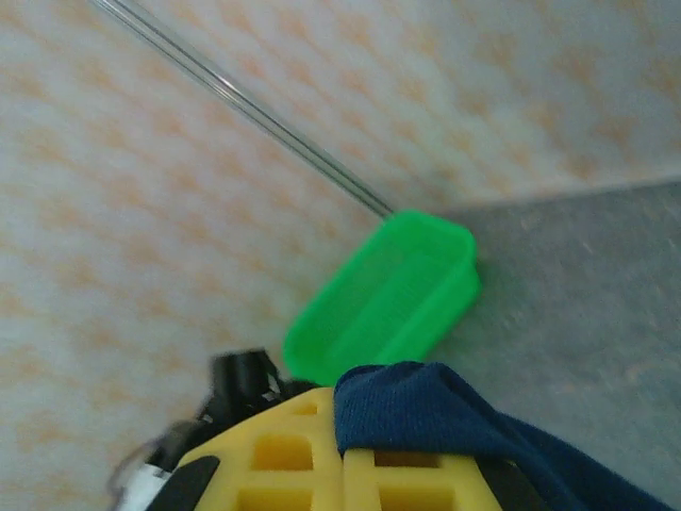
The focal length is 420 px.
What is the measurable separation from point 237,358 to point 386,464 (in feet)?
1.51

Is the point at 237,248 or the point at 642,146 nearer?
the point at 642,146

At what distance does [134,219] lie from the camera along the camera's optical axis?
0.66 metres

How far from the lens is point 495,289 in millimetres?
687

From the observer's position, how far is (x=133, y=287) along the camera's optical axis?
657mm

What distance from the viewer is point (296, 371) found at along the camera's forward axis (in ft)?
2.43

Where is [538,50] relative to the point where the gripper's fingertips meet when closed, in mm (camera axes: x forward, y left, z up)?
(396, -230, 274)

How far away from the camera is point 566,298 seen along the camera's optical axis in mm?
591

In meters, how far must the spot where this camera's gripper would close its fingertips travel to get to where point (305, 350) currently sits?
0.70

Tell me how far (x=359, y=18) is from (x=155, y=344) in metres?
0.58

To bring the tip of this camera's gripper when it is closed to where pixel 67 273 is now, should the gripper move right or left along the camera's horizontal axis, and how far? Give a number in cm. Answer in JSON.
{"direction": "left", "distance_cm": 40.7}

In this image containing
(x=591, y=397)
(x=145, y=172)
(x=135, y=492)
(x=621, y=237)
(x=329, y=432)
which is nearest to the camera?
(x=329, y=432)

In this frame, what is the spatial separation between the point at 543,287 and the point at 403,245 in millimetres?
305

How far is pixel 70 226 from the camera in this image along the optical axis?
609 mm

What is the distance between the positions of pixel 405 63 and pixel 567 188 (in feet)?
1.09

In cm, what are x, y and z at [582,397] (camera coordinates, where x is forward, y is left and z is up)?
(51.5, -29.7, -18.2)

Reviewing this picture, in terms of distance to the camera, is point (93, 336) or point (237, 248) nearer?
point (93, 336)

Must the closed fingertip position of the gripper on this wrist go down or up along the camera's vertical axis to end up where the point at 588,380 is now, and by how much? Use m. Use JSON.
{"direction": "down", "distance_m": 0.127}

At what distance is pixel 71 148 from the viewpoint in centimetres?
61.3

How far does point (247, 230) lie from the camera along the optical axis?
779mm

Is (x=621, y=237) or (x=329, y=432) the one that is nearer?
(x=329, y=432)

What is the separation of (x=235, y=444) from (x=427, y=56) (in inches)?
23.05

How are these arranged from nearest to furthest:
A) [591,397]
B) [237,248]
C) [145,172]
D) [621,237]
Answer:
1. [591,397]
2. [621,237]
3. [145,172]
4. [237,248]

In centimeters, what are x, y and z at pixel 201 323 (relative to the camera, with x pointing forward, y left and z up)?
(72.1, 24.9, -12.3)

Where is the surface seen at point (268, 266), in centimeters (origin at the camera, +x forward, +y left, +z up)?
(80.4, 14.7, -2.8)

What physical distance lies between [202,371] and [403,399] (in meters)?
0.72

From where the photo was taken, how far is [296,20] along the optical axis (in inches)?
22.77
